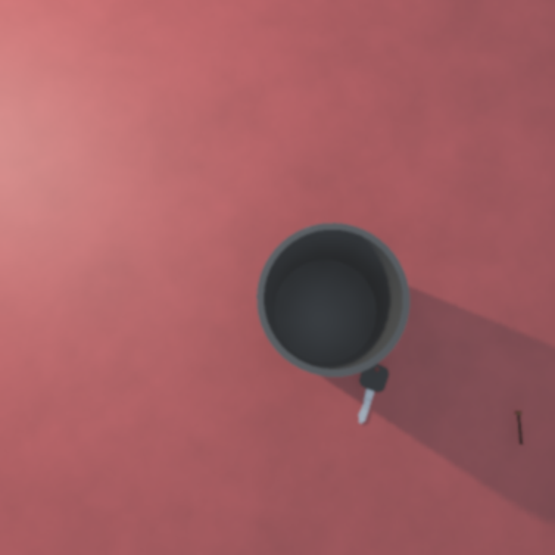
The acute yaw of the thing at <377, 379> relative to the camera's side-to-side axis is 70 deg.
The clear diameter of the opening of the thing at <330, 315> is 8.8 cm.
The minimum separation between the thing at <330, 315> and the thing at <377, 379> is 0.7 cm.
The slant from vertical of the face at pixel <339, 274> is 90 deg.
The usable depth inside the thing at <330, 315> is 11.2 cm.
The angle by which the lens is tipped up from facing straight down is 8 deg.
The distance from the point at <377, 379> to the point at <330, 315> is 6.3 cm.
